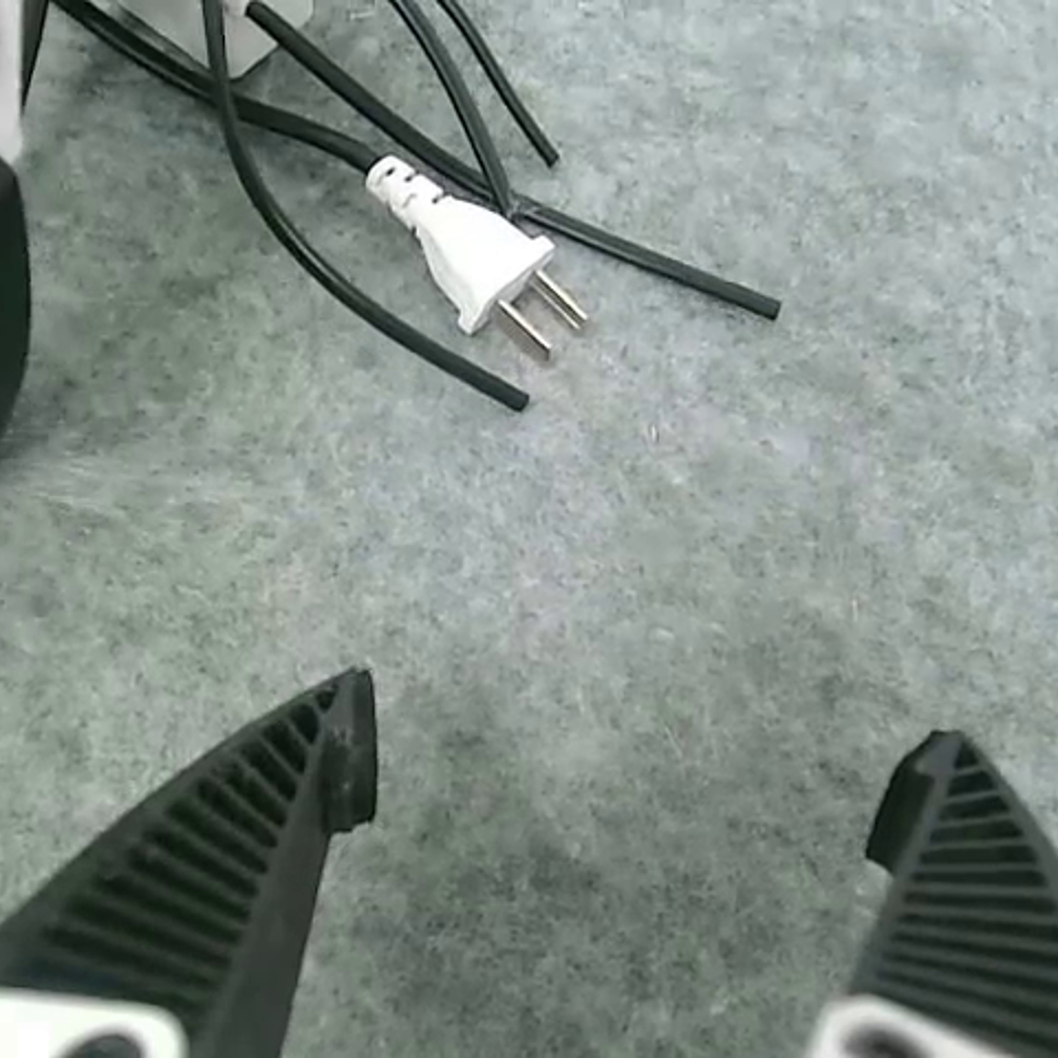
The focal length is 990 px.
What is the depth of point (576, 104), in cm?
23.9
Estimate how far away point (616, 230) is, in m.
0.224
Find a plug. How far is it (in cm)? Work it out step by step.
Position in the image: (483, 263)
Endpoints: (434, 279), (514, 225)
Span in the image = √((514 − 434)² + (279 − 225)²) = 97 px
Physical span ≈ 2.0 cm
Depth = focal length × physical span / span in the image = 990 × 2.0 / 97 = 20.4 cm
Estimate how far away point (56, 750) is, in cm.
15.9
